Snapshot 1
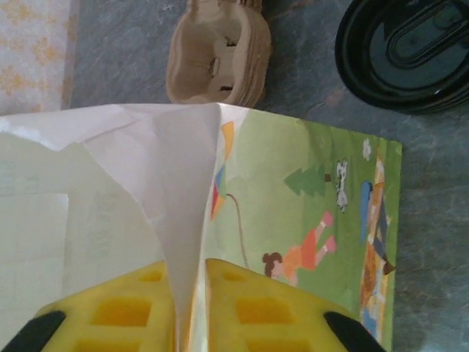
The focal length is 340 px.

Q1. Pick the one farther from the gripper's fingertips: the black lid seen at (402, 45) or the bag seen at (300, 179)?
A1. The black lid

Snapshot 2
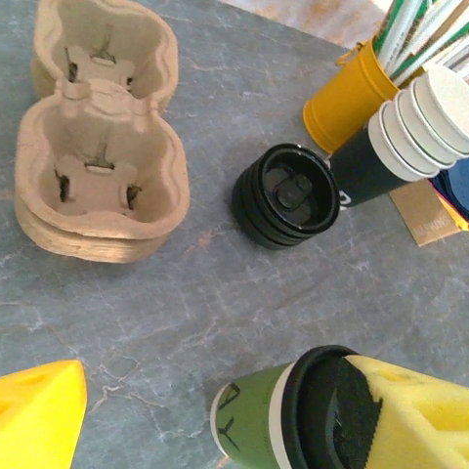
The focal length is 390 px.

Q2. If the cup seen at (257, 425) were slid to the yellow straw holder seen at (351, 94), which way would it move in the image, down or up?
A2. Up

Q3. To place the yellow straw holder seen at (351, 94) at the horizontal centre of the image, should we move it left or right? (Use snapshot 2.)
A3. Left

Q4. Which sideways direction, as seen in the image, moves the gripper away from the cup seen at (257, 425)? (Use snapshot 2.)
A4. Left

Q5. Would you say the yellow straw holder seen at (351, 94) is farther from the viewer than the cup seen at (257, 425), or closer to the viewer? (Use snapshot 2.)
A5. Farther

